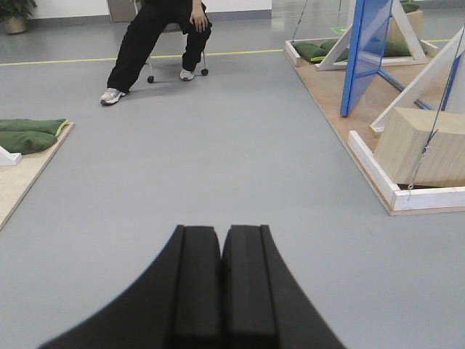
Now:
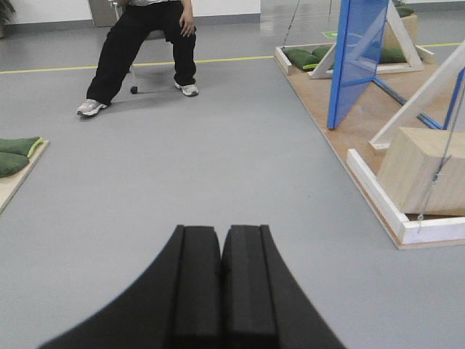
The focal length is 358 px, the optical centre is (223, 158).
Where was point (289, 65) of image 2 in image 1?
[298, 57]
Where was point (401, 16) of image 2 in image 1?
[406, 11]
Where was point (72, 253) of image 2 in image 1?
[99, 214]
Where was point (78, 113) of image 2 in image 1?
[102, 101]
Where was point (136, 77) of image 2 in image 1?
[153, 68]
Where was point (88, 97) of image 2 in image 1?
[109, 85]
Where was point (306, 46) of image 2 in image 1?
[315, 40]
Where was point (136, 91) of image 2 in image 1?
[152, 81]
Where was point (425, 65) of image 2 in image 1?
[429, 58]
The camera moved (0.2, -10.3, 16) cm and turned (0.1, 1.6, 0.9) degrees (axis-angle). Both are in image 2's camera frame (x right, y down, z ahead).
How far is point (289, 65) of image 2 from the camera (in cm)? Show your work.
In image 1: (298, 57)
Lens distortion: small
Without the rotation = (298, 57) rotated by (-0.1, -1.6, -0.9) degrees = (286, 57)
Shift in y = 57 - 65 = -8 px, too small to triangulate
Depth: about 280.2 cm
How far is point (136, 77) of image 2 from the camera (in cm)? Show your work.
In image 1: (153, 68)
Lens distortion: small
Without the rotation = (153, 68) rotated by (-0.1, -1.6, -0.9) degrees = (141, 69)
Shift in y = 69 - 77 = -8 px, too small to triangulate
Depth: about 300.6 cm
